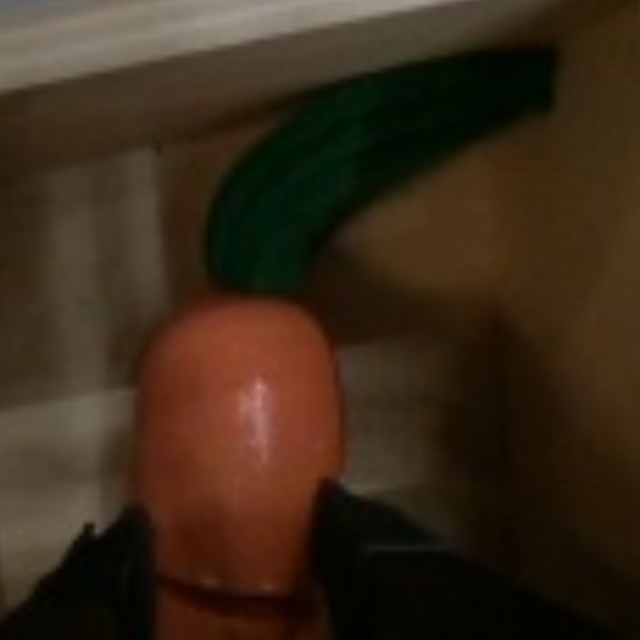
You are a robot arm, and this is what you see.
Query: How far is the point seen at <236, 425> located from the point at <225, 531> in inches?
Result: 0.5 inches
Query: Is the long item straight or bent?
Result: Bent
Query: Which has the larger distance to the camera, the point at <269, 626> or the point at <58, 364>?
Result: the point at <58, 364>
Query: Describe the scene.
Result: A shiny, rounded orange object sits between dark shapes at the bottom of the view, which look like gripper jaws. Just beyond it is a curved, dark green object resembling a cucumber or zucchini. Around them are pale and brown surfaces, and the picture is dim and blurry.
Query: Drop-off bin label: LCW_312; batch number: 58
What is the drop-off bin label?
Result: LCW_312
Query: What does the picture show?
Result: A blurry close-up of a rounded orange object between dark jaws, with a curved dark green object just beyond it.
